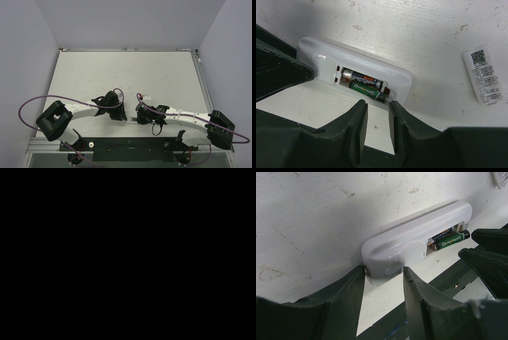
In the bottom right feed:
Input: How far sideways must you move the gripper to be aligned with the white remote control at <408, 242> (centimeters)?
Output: 2.1 centimeters to the right
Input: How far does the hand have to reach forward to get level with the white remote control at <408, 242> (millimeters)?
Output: 15 millimeters
